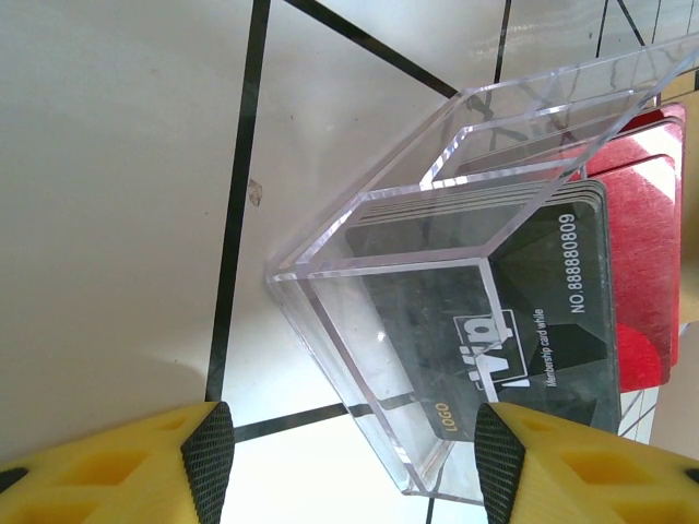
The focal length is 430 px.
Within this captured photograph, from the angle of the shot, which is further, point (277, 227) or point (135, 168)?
point (277, 227)

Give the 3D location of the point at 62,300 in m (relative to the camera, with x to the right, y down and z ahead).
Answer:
(-0.048, 0.006, 0.072)

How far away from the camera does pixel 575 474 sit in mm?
61

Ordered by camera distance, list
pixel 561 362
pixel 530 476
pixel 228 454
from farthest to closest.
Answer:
pixel 561 362
pixel 228 454
pixel 530 476

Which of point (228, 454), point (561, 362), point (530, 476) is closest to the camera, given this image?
point (530, 476)

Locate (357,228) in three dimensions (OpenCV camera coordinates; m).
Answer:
(0.003, -0.009, 0.110)

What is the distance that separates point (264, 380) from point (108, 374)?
3.6cm

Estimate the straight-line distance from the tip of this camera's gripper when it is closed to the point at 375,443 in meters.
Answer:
0.048

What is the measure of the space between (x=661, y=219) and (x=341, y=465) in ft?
0.358

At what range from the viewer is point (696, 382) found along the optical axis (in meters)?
0.524

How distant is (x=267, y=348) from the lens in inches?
4.05

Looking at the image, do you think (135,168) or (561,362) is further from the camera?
(561,362)

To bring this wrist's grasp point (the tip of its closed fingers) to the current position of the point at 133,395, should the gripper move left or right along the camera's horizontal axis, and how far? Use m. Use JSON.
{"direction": "left", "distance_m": 0.042}

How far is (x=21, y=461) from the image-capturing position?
0.066 m

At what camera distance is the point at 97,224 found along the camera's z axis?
74mm

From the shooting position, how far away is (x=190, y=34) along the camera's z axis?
0.264ft

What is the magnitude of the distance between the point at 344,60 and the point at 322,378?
0.083 meters

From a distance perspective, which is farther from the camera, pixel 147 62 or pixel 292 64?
pixel 292 64

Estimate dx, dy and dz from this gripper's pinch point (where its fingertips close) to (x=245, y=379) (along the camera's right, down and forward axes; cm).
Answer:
(-2.5, -0.8, 0.6)

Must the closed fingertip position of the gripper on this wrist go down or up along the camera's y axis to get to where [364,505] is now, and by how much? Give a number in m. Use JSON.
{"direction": "down", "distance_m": 0.044}

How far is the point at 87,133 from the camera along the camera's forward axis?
0.233 ft

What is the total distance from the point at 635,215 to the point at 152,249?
0.113m

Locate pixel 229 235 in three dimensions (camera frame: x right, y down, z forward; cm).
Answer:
(-2.5, -0.6, 9.2)

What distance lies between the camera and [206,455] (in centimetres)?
7.9

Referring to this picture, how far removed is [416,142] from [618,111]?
5.3cm

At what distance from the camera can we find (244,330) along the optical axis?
9.8 centimetres
